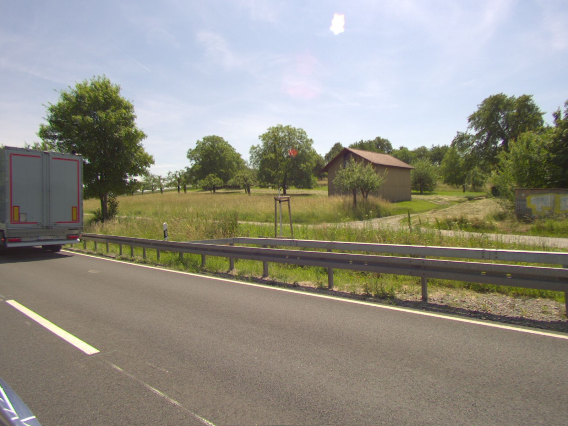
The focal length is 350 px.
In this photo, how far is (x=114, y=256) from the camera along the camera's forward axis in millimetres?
14008

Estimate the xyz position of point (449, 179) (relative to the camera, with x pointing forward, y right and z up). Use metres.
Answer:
(78.22, 36.53, 7.28)

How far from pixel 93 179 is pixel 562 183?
21.6 metres

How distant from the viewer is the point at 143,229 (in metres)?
17.8

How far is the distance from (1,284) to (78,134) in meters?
18.4

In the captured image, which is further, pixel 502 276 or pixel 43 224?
pixel 43 224

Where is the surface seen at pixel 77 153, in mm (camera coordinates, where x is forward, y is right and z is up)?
(12696, -7448, 2087)

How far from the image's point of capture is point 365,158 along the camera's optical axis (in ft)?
140

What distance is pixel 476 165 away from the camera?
55.8 m

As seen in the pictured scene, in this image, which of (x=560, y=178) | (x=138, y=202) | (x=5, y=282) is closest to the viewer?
(x=5, y=282)

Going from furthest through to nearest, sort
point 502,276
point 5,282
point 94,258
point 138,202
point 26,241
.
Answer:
point 138,202, point 94,258, point 26,241, point 5,282, point 502,276

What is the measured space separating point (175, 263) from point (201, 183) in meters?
56.4

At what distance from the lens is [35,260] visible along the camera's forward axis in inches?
513

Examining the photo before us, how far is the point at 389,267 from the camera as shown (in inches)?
248

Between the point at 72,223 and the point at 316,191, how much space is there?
6775cm

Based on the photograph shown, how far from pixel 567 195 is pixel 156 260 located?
17804mm

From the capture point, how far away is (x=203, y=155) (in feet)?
243

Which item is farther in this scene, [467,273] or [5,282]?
[5,282]

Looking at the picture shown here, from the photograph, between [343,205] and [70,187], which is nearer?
[70,187]

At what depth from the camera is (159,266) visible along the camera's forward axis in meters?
11.1

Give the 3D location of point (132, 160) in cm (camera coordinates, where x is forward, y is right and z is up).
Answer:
(2609, -1119, 378)

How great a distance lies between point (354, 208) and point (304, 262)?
19546 mm

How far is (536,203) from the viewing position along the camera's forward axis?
55.8 ft
